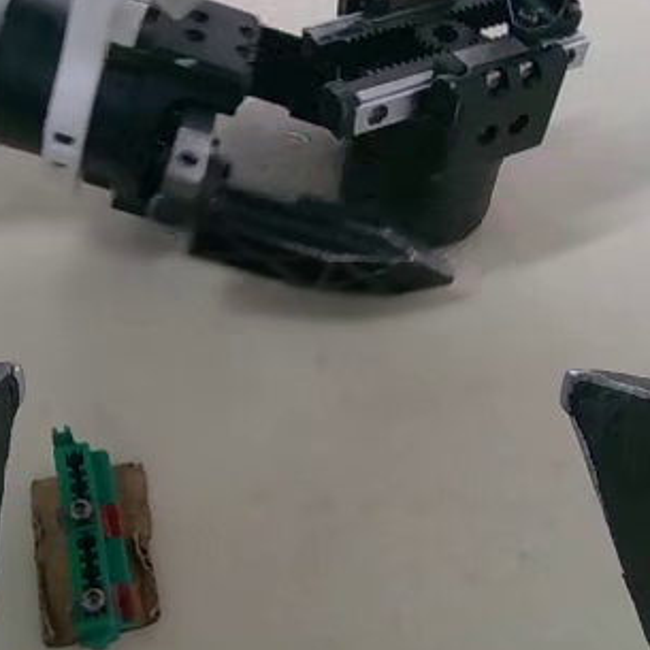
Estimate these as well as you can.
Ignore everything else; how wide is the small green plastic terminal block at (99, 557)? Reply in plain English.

The real width of the small green plastic terminal block at (99, 557) is roughly 1.2 centimeters.

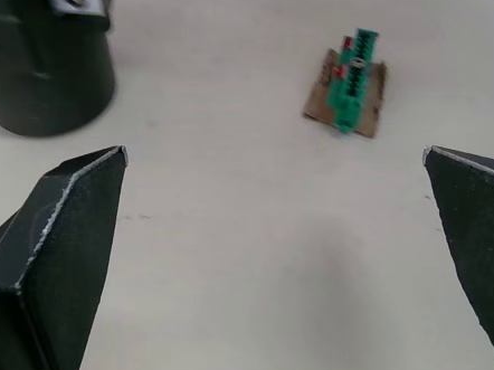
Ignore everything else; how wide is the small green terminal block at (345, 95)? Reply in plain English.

The real width of the small green terminal block at (345, 95) is roughly 1.4 centimeters.

